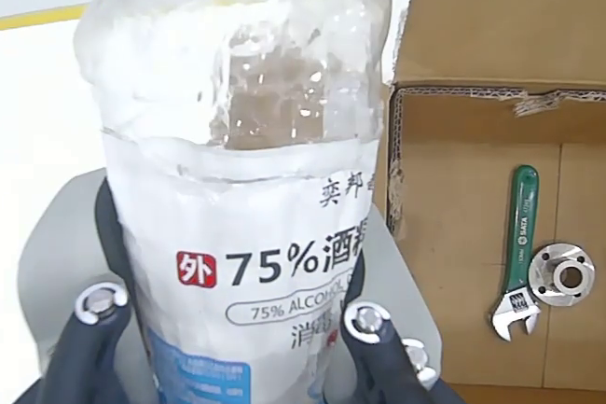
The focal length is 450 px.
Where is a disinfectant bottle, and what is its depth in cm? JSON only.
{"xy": [235, 90], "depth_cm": 7.3}
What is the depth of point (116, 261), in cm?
9.8
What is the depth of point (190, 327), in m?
0.094
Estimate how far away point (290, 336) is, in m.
0.094
